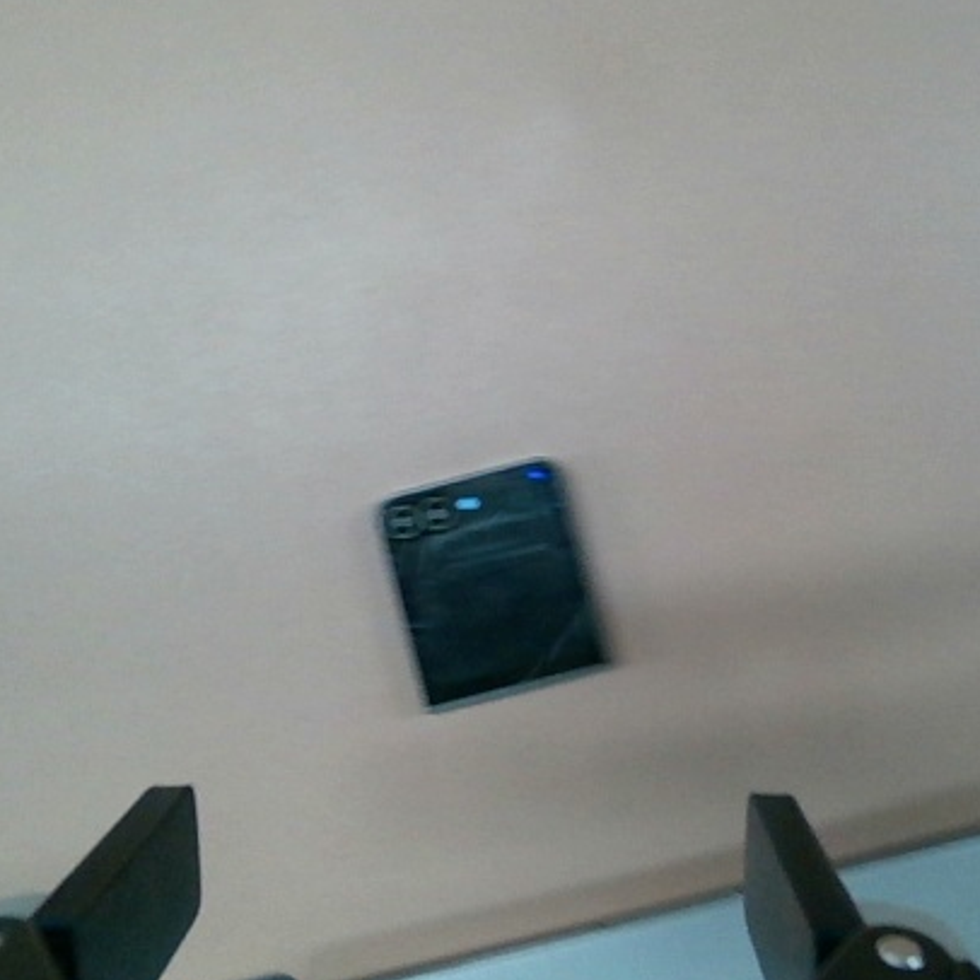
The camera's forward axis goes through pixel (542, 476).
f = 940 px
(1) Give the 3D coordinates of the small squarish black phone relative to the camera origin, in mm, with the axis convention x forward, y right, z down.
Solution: (356, -18, 39)
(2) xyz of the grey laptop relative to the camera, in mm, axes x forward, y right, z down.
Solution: (353, 72, 191)
